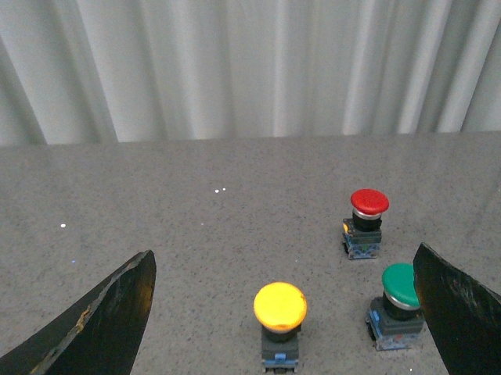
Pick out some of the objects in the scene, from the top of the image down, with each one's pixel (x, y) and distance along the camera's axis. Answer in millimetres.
gray curtain: [72, 71]; 597 mm
red push button: [369, 202]; 317 mm
green push button: [398, 279]; 238 mm
yellow push button: [280, 307]; 225 mm

